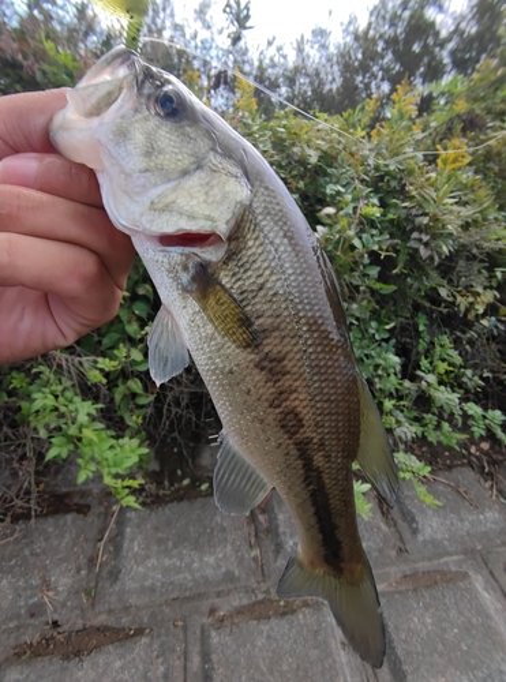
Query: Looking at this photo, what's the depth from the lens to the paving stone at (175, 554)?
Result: Relative to the camera, the paving stone at (175, 554) sits at a depth of 90.0 centimetres.
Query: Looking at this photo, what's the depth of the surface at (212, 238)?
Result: Relative to the camera, the surface at (212, 238) sits at a depth of 54.1 centimetres.
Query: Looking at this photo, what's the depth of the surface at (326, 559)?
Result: Relative to the camera, the surface at (326, 559) sits at a depth of 65.6 centimetres.
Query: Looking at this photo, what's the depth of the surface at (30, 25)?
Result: Relative to the camera, the surface at (30, 25) sits at a depth of 112.4 centimetres.
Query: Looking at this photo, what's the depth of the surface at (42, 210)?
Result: Relative to the camera, the surface at (42, 210) sits at a depth of 48.7 centimetres.
